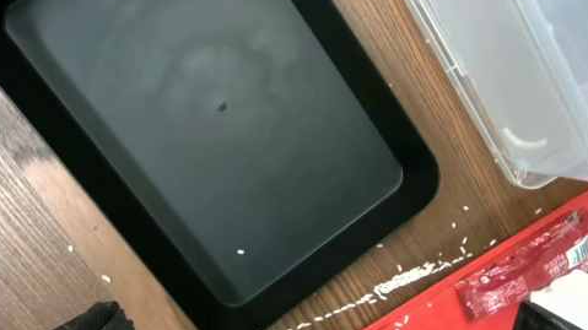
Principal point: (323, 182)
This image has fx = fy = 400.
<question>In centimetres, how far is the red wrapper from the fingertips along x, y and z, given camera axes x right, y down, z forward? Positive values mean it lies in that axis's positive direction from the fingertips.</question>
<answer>19.6, 2.0, 22.4</answer>
